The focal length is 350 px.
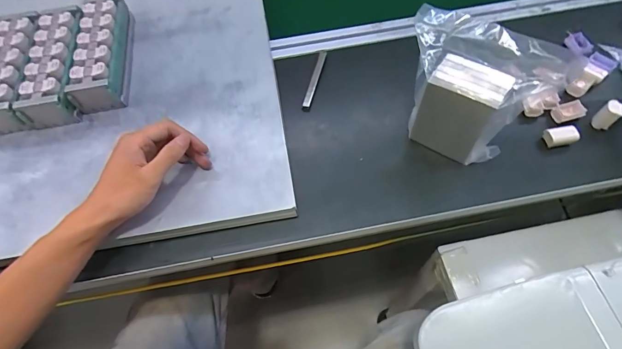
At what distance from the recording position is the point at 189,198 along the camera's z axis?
0.409 meters

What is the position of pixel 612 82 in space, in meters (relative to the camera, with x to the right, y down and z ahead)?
(0.419, -0.129, 0.489)

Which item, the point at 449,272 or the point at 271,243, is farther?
the point at 449,272

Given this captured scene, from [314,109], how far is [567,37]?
1.304 feet

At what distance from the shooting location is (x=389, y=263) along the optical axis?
102.7cm

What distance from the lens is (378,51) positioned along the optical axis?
569mm

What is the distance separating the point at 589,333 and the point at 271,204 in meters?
0.318

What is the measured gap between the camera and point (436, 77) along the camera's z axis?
0.380m

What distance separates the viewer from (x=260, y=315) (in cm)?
104.9

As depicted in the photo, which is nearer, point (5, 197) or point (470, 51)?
point (470, 51)

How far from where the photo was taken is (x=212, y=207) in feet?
1.311

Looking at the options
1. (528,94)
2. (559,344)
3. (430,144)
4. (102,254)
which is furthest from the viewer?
(430,144)

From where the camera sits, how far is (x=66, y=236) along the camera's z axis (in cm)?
34.1

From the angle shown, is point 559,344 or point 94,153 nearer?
point 559,344

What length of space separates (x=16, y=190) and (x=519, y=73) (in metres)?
0.576

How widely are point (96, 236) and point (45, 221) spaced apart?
0.088 meters

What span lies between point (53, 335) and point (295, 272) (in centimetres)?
74.3

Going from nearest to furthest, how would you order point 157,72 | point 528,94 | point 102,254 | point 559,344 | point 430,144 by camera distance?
point 559,344, point 528,94, point 102,254, point 430,144, point 157,72

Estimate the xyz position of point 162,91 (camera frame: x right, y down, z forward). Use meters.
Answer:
(-0.209, -0.116, 0.499)

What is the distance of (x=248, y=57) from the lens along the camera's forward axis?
50.8cm

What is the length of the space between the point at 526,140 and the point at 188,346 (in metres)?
0.543

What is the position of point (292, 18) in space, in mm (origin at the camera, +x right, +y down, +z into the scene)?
(-64, -535, 1213)

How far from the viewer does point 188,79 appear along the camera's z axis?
0.501m
